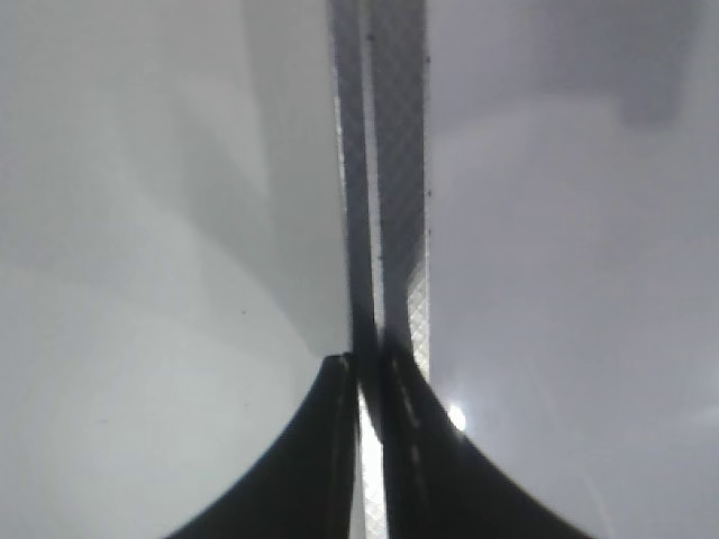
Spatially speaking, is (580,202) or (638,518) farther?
(638,518)

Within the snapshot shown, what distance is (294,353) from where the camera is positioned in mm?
146

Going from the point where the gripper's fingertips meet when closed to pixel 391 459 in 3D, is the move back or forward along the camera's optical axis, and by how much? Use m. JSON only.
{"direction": "back", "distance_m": 0.028}

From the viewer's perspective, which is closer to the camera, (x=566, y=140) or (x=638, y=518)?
(x=566, y=140)

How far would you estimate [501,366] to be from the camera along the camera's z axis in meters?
0.128

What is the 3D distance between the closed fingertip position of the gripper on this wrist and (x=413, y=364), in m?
0.018

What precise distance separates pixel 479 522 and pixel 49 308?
0.121m

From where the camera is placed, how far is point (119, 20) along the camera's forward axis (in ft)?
0.374

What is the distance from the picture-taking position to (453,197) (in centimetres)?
11.1

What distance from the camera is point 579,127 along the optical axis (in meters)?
0.112

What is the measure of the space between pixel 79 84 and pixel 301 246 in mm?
58

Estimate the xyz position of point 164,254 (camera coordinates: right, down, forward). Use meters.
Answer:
(-0.048, 0.001, 0.136)

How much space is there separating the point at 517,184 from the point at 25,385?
0.135 m

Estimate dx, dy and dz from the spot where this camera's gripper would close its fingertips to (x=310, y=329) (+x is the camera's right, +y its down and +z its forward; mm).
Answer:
(-15, -15, 22)

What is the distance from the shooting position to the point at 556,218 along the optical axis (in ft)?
0.381

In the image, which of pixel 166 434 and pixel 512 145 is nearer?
pixel 512 145

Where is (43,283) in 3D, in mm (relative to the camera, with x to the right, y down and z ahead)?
(-78, 8, 138)

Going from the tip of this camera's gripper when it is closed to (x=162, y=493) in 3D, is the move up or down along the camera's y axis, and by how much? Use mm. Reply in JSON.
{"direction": "down", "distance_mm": 36}

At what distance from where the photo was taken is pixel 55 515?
0.165 m

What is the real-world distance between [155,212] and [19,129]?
0.033 m

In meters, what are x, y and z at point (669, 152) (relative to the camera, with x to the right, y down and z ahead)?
(0.064, -0.021, 0.115)

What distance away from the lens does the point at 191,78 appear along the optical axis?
11.8 centimetres

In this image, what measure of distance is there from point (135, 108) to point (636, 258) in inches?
4.49

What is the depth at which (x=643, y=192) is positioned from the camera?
118mm
